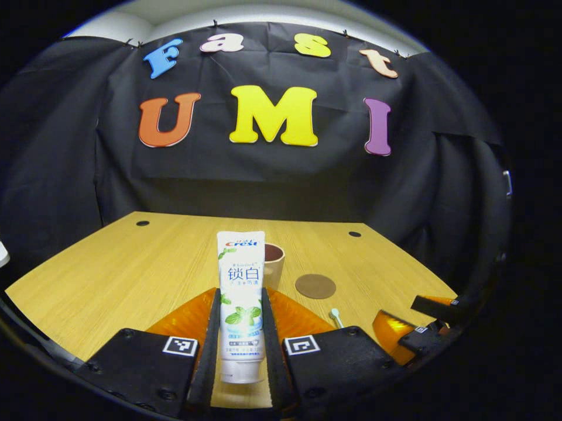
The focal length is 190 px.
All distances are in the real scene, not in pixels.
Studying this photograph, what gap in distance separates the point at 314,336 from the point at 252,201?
2.292 feet

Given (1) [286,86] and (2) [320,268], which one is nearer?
(2) [320,268]

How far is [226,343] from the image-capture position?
0.087m

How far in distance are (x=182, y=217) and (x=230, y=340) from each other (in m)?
0.682

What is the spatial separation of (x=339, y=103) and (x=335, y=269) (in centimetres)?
72.0

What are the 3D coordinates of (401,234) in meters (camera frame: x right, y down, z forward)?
(0.644, 0.133, 0.827)

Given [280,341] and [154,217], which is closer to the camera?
[280,341]

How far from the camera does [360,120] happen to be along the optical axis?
0.669 m

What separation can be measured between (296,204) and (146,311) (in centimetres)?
66.9

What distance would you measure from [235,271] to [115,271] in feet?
1.184

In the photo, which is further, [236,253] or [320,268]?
[320,268]

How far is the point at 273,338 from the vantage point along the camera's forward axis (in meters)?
0.072

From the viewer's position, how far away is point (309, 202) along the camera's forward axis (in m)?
0.774

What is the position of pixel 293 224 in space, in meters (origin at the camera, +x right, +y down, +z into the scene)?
(0.049, 0.061, 0.713)

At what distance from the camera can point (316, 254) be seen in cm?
48.5

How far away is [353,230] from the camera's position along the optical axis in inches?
28.10

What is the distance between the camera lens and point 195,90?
575 mm

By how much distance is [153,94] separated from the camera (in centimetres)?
53.5

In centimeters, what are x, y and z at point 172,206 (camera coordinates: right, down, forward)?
(-45.9, -2.1, 70.6)

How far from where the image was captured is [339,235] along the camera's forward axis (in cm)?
63.9

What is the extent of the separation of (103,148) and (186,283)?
0.801 meters

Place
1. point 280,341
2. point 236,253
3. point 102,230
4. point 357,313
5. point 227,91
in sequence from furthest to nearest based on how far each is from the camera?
point 227,91 → point 102,230 → point 357,313 → point 236,253 → point 280,341

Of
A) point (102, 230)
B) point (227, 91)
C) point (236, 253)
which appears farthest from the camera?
point (227, 91)
